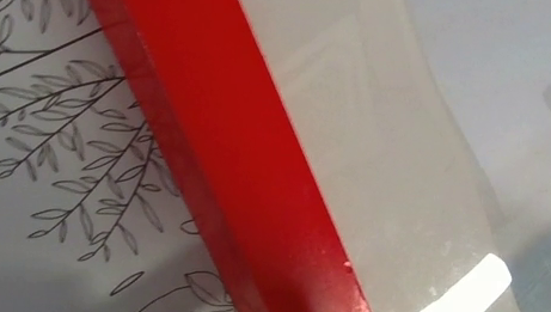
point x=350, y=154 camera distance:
13.1 cm.
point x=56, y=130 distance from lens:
9.7 cm.
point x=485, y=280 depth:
15.4 cm.
